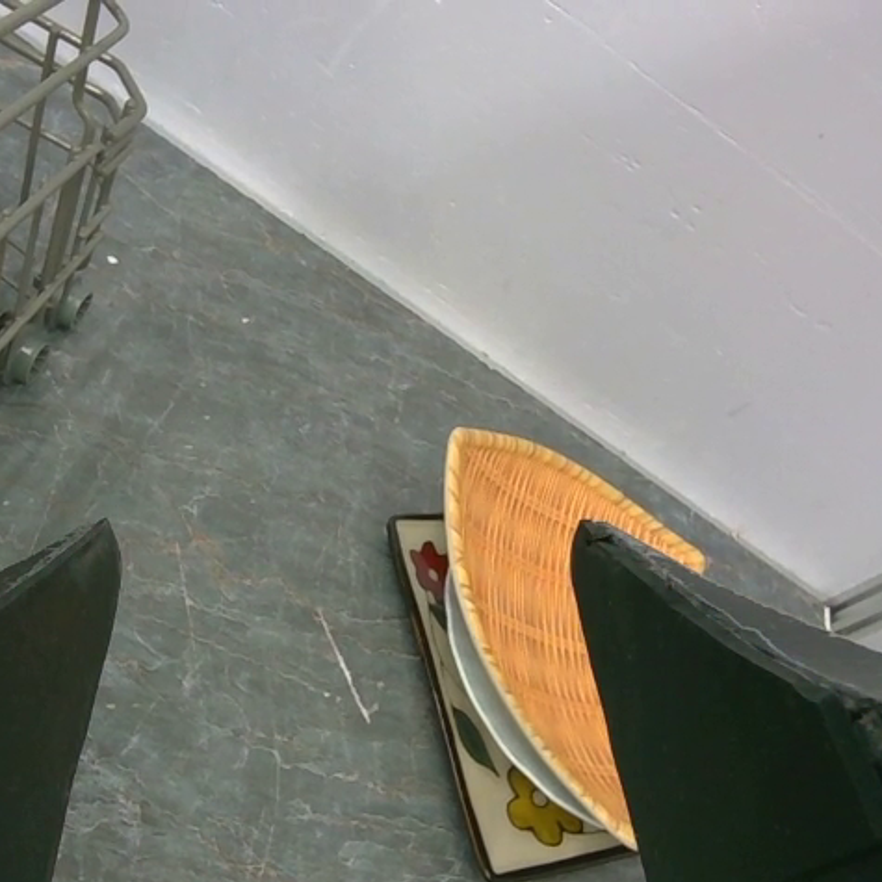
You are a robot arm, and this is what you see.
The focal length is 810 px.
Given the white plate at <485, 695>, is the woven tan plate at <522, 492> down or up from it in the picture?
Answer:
up
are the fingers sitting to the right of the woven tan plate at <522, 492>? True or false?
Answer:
false
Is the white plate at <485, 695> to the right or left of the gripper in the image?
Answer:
right
